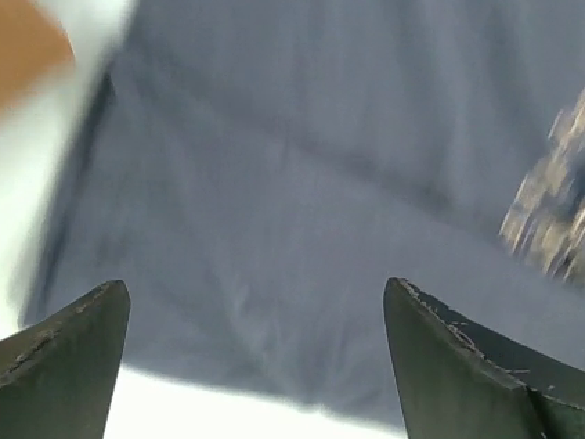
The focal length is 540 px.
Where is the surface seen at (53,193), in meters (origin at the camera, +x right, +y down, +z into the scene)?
(-0.103, -0.011, 0.222)

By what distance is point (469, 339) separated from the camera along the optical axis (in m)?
0.099

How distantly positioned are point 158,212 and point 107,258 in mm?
30

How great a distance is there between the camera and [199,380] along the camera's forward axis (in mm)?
258

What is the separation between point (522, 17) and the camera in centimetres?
29.7

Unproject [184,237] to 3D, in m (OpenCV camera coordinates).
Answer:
(-0.050, 0.008, 0.244)

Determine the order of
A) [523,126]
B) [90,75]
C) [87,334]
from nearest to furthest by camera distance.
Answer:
1. [87,334]
2. [90,75]
3. [523,126]

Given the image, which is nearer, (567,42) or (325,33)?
(325,33)

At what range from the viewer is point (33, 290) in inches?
8.91

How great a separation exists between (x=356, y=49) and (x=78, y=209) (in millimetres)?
150

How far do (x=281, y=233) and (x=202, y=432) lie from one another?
0.358 ft

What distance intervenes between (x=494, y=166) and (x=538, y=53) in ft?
0.222

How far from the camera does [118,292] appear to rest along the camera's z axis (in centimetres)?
13.6

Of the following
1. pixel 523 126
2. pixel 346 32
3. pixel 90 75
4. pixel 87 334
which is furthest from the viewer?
pixel 523 126

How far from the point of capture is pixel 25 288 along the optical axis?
0.740ft

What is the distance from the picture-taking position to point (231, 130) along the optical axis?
0.244 metres

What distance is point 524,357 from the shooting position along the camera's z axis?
9.2 centimetres

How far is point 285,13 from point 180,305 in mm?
142

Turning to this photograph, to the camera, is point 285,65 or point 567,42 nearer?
point 285,65

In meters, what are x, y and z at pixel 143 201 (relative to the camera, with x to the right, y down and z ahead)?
(-0.067, -0.008, 0.235)

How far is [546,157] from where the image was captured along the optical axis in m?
0.321

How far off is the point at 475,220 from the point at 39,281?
0.749 ft
